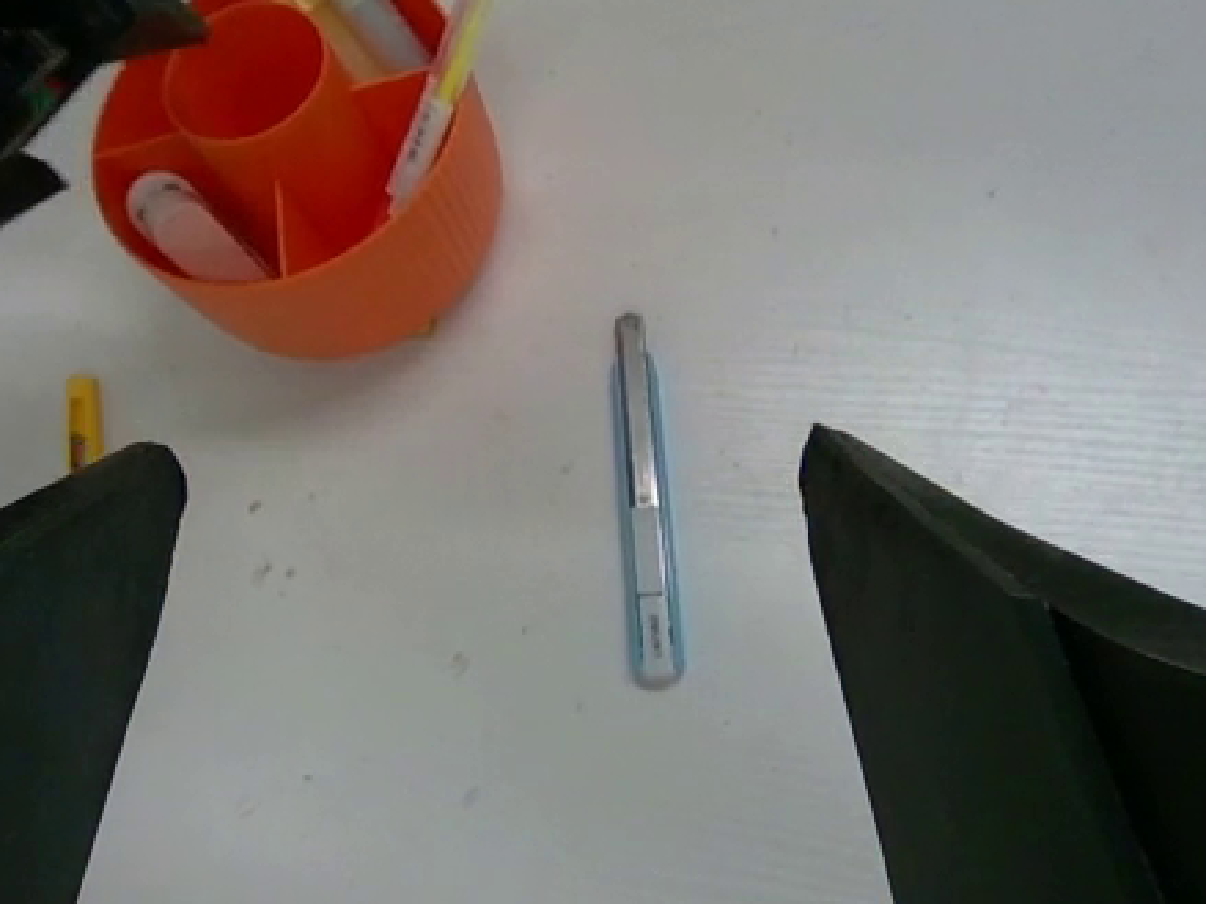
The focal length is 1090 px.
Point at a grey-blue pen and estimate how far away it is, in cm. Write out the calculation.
Position in the image: (646, 531)
Endpoints: (629, 314), (659, 684)
Apparent span = √((659 − 629)² + (684 − 314)²) = 371 px
Actual span ≈ 14.3 cm
Distance = focal length × actual span ÷ apparent span = 1090 × 14.3 ÷ 371 = 42.0 cm
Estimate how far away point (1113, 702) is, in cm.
7.1
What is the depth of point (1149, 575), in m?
0.368
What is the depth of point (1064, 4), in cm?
46.4
